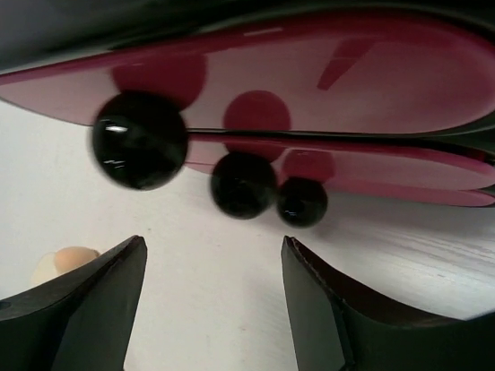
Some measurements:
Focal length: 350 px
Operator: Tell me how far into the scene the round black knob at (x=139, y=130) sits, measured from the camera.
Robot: 3.8 inches
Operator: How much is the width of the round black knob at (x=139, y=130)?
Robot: 1.1 inches
